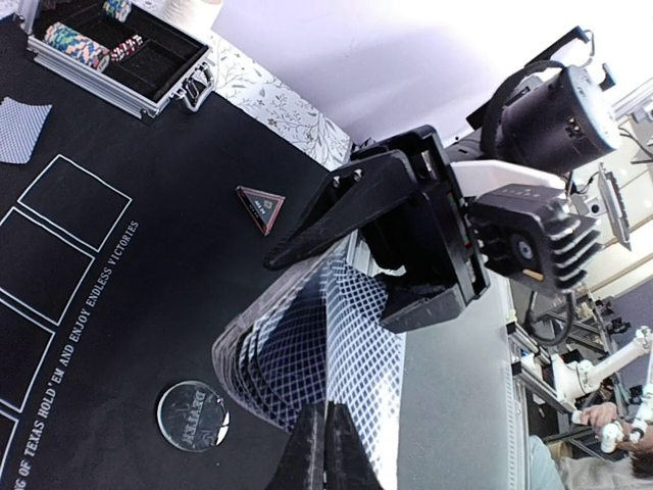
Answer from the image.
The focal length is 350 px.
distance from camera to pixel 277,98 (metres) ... 0.582
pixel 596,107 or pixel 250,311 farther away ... pixel 596,107
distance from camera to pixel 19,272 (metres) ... 0.207
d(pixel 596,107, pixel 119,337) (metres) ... 0.371
